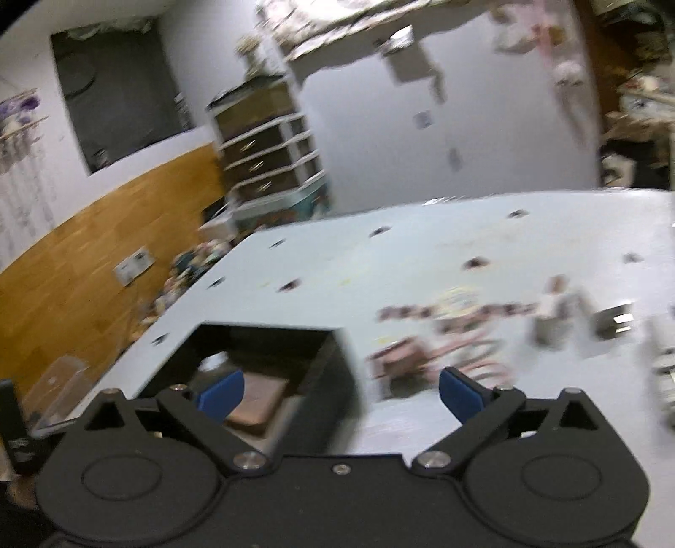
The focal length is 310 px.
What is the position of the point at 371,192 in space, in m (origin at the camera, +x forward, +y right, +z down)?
(1.244, 0.111, -0.411)

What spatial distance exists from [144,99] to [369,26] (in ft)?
3.489

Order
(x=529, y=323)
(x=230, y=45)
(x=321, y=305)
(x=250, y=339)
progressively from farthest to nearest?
(x=230, y=45)
(x=321, y=305)
(x=250, y=339)
(x=529, y=323)

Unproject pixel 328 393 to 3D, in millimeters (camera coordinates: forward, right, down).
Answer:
(236, -12, 78)

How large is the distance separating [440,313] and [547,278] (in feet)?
0.485

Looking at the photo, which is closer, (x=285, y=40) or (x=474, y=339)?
(x=474, y=339)

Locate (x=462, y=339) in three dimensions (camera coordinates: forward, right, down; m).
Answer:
(0.292, 0.116, 0.047)

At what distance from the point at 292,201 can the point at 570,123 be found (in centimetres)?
105.3

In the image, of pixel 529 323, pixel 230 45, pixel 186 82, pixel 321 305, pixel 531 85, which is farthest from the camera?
pixel 186 82

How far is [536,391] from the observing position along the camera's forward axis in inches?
8.39

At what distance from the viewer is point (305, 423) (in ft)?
0.676

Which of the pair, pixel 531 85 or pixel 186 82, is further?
pixel 186 82

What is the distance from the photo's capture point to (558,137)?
0.809 m

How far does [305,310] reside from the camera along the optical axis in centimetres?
42.9

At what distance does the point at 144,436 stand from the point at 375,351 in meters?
0.279

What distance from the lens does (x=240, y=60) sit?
3.393 feet

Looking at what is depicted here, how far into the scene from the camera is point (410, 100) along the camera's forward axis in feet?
3.159

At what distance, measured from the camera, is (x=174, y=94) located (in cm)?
120.0

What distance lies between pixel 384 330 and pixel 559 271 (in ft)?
0.748

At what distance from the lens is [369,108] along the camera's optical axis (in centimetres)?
103.6

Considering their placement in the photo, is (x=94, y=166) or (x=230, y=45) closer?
(x=94, y=166)

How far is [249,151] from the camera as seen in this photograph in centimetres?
108.4

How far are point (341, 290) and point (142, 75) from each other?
154.9 centimetres
